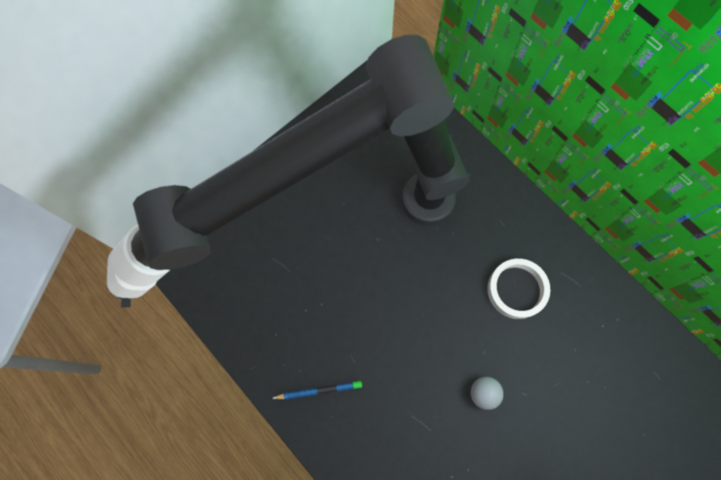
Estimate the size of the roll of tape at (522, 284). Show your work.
Real span ≈ 9.8 cm
Edges: (497, 310), (540, 267)
Span in the image = √((540 - 497)² + (310 - 267)²) = 61 px
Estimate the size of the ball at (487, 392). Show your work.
Real span ≈ 4.5 cm
Edges: (487, 377), (487, 409)
Span in the image = 409 - 377 = 32 px
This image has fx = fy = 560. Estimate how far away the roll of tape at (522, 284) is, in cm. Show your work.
Depth = focal length × real span / span in the image = 560 × 9.8 / 61 = 90.0 cm
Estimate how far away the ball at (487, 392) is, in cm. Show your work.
Depth = focal length × real span / span in the image = 560 × 4.5 / 32 = 78.8 cm
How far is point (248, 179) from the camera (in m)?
0.57
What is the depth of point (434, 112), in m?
0.55
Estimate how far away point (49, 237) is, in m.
1.22
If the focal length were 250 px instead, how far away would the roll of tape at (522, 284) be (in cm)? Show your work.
Depth = focal length × real span / span in the image = 250 × 9.8 / 61 = 40.2 cm
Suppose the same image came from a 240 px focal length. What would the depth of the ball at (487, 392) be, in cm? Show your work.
Depth = focal length × real span / span in the image = 240 × 4.5 / 32 = 33.8 cm
